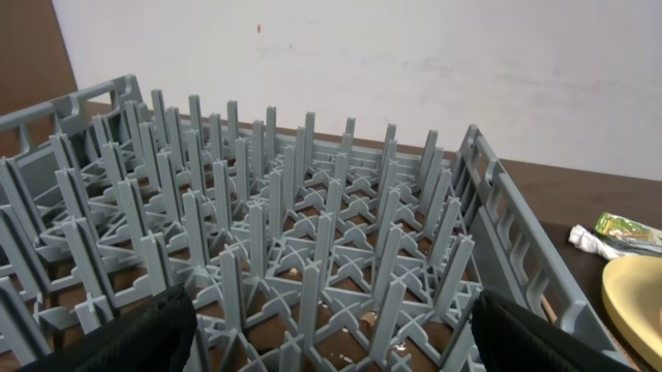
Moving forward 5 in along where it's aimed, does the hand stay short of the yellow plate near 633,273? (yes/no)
yes
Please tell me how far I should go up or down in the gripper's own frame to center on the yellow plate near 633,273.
6.5 in down
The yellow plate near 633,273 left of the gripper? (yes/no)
no
